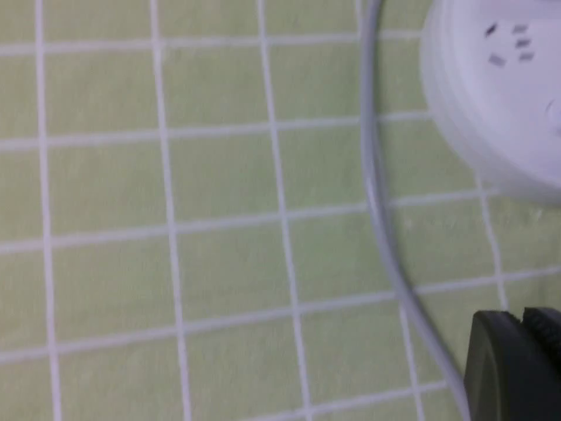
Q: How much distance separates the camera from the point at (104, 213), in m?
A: 0.225 m
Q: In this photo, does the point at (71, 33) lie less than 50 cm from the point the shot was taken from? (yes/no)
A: Yes
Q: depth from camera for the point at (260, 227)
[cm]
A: 23.2 cm
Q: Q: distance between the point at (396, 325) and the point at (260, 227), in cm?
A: 7.4 cm
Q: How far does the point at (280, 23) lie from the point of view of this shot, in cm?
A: 25.3 cm
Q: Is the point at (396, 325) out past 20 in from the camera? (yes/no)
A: No
